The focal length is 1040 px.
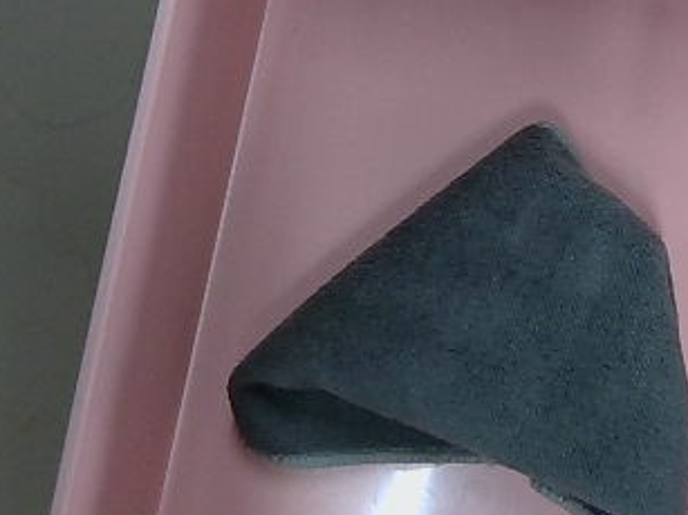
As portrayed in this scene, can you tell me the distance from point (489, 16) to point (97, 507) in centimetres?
21.9

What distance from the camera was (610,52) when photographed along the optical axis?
0.39m

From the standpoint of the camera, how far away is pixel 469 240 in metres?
0.37

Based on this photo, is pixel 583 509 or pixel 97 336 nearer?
pixel 97 336

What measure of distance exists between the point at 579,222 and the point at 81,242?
0.607 ft

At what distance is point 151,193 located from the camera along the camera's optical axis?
309mm

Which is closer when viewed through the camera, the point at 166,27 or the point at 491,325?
the point at 166,27

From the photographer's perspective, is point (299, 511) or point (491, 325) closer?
point (491, 325)

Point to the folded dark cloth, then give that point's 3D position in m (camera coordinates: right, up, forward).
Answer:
(509,336), at (0.058, -0.028, 0.362)

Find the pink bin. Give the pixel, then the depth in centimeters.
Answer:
(137, 426), 35.0 centimeters

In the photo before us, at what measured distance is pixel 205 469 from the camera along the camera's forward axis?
1.319 ft

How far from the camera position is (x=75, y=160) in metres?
0.40

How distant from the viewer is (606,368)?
35.5 centimetres

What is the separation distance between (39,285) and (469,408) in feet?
0.55

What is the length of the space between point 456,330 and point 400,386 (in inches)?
1.08

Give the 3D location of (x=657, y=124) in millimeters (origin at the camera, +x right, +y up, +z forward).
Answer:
(120, 51, 387)

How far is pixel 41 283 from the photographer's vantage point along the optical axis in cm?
40.5

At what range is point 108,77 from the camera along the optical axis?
40.0cm

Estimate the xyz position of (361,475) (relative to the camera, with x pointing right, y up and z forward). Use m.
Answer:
(0.007, -0.083, 0.400)
